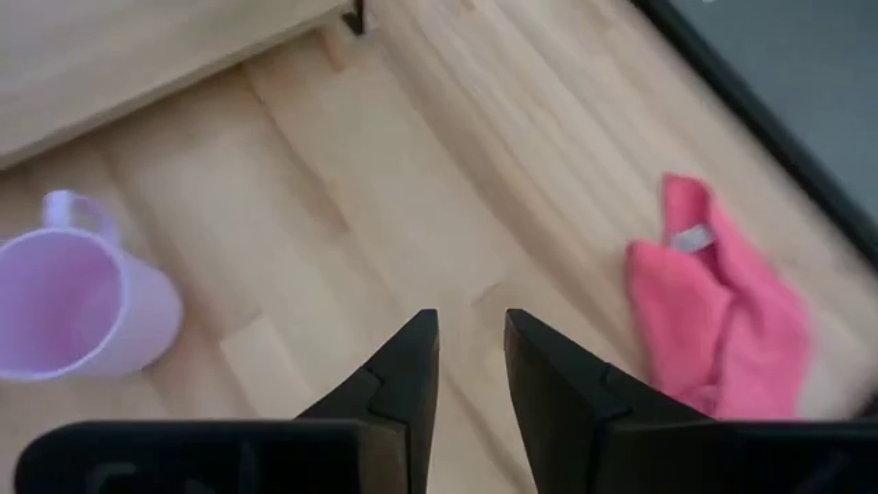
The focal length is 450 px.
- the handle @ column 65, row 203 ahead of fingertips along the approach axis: 174 millimeters
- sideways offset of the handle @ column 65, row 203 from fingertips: 243 millimeters left
